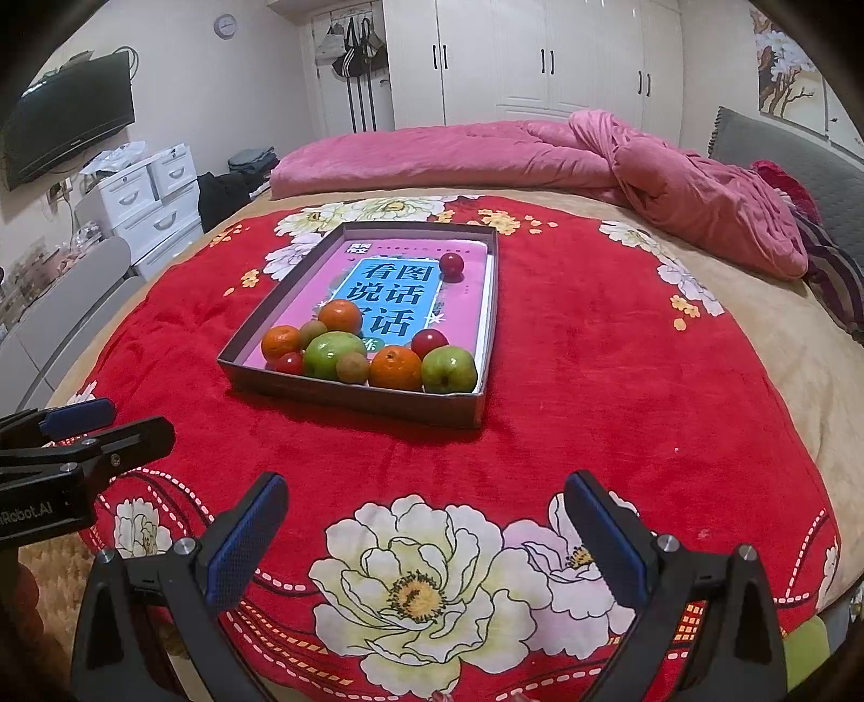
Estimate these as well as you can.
Q: What would you say the width of the green apple at pixel 448,369 is in metres? Tell me briefly.
A: Looks like 0.036 metres.
Q: distance between the green apple at pixel 448,369 and the orange at pixel 394,369 in metres? Answer in a sentence.
A: That's roughly 0.038 metres.
Q: Confirm or deny: the orange at pixel 394,369 is wider than 0.016 metres. Reply YES or NO.
A: YES.
Q: Give me the range from the camera to the orange at pixel 394,369. (in metres) Answer in a sentence.
A: The camera is 0.226 metres from the orange at pixel 394,369.
